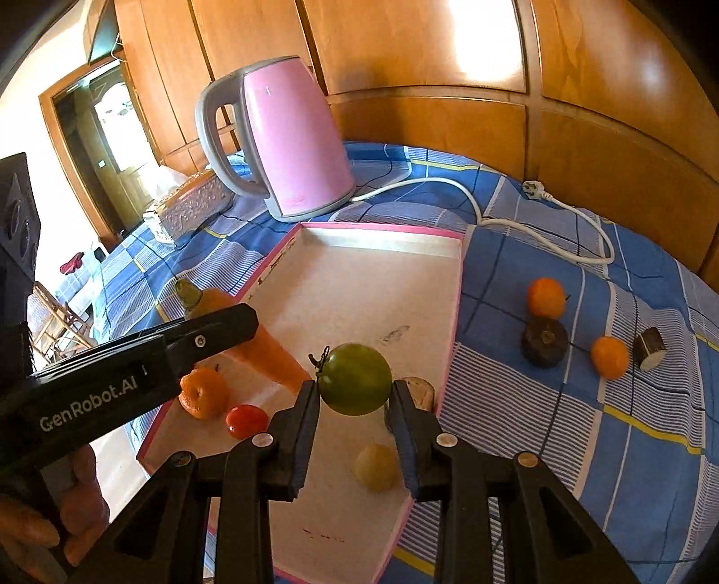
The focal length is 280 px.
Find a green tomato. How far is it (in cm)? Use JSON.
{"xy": [355, 376], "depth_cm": 11.0}
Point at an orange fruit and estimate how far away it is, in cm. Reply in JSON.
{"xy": [206, 392], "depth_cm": 17.4}
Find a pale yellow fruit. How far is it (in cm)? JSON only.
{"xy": [375, 469], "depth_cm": 13.3}
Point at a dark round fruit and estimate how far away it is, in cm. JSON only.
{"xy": [545, 341], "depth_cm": 16.8}
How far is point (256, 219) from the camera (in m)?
0.419
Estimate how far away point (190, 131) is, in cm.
72.2
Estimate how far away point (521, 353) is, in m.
0.187
